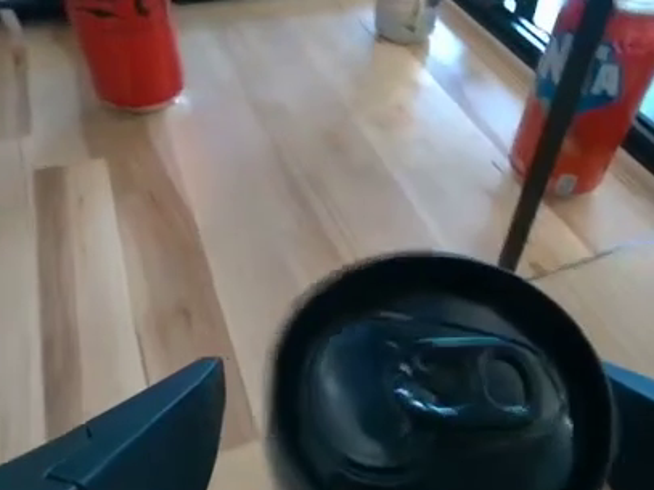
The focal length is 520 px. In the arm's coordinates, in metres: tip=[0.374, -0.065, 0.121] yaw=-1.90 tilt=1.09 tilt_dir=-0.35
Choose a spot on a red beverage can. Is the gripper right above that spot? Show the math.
Red beverage can: at (606, 110)
Spot straight below the gripper: (415, 379)
Error right in the image ≈ 0.131 m
Error up in the image ≈ 0.218 m
Image right, in the arm's axes = (cos(yaw), sin(yaw)) = (cos(-1.90), sin(-1.90)) = (-0.323, -0.946)
Image up, in the arm's axes = (-sin(yaw), cos(yaw)) = (0.946, -0.323)
Move = error right * image right + error up * image up = 0.131 * (-0.323, -0.946) + 0.218 * (0.946, -0.323) = (0.164, -0.194) m
New position = tip + move = (0.374, -0.065) + (0.164, -0.194) = (0.538, -0.259) m
Distance to move = sqrt(0.164^2 + (-0.194)^2) = 0.254 m
Lined up (within 0.02 m)? 0.254 >= 0.02, so no
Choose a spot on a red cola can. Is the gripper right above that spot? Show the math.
Red cola can: at (124, 26)
Spot straight below the gripper: (415, 379)
Error right in the image ≈ -0.164 m
Error up in the image ≈ 0.288 m
Image right, in the arm's axes = (cos(yaw), sin(yaw)) = (cos(-1.90), sin(-1.90)) = (-0.323, -0.946)
Image up, in the arm's axes = (-sin(yaw), cos(yaw)) = (0.946, -0.323)
Move = error right * image right + error up * image up = -0.164 * (-0.323, -0.946) + 0.288 * (0.946, -0.323) = (0.325, 0.062) m
New position = tip + move = (0.374, -0.065) + (0.325, 0.062) = (0.699, -0.003) m
Distance to move = sqrt(0.325^2 + 0.062^2) = 0.331 m
Lined up (within 0.02 m)? 0.331 >= 0.02, so no
